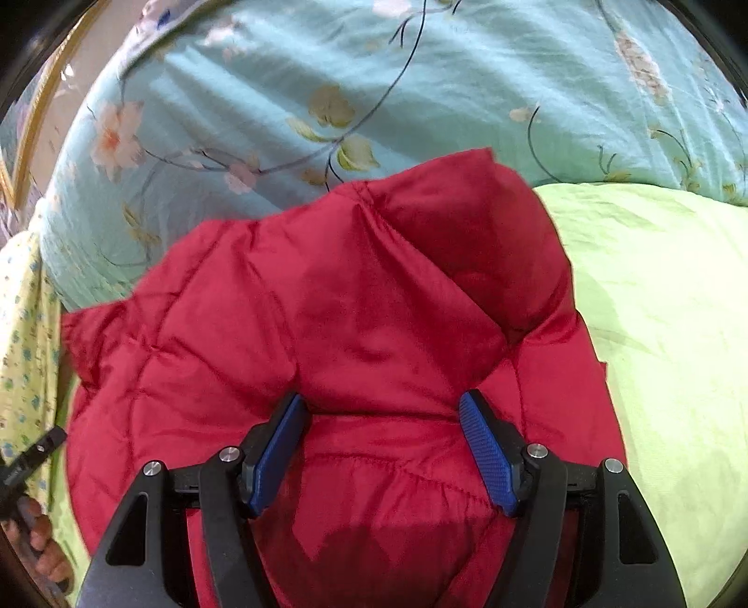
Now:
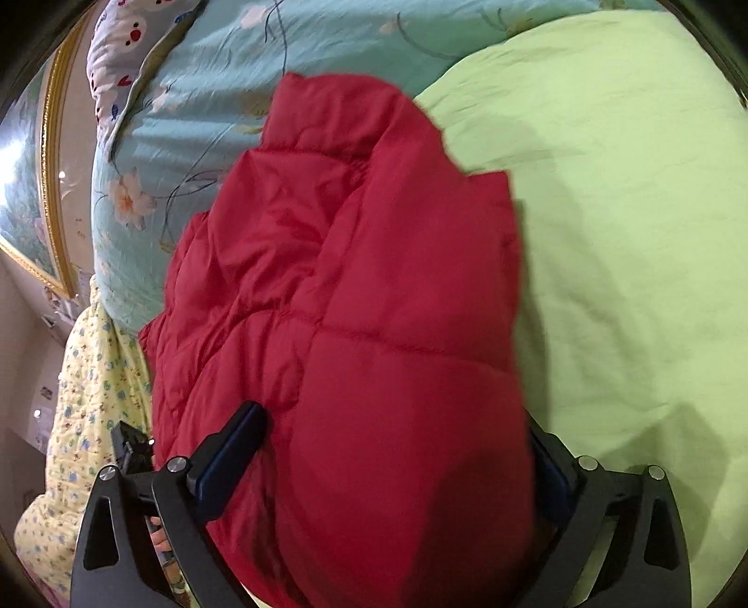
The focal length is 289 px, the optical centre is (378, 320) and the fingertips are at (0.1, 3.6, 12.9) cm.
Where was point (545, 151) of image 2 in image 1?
[620, 335]
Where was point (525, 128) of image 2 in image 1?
[606, 300]
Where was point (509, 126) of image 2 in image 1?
[593, 291]
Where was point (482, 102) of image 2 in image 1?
[573, 246]
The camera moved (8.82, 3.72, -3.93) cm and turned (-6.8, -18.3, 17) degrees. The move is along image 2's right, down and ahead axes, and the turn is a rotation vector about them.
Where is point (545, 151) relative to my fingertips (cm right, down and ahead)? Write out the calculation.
Same point in image 1: (620, 335)
Lens distortion: too large to triangulate
Depth by eye ≈ 11.4 cm
Right of the camera ≈ 8.8 cm
Down from the camera ≈ -8.9 cm
From the fingertips = (right, down, depth) - fingertips = (8.8, -8.9, 11.4) - (0.1, 3.6, 12.9) = (8.7, -12.5, -1.5) cm
Between the fingers? no
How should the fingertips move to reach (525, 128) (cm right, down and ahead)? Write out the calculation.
Same point in image 1: (606, 300)
Lens distortion: too large to triangulate
Depth by eye ≈ 12.6 cm
Right of the camera ≈ 8.7 cm
Down from the camera ≈ -11.3 cm
From the fingertips = (right, down, depth) - fingertips = (8.7, -11.3, 12.6) - (0.1, 3.6, 12.9) = (8.6, -14.9, -0.3) cm
Between the fingers? no
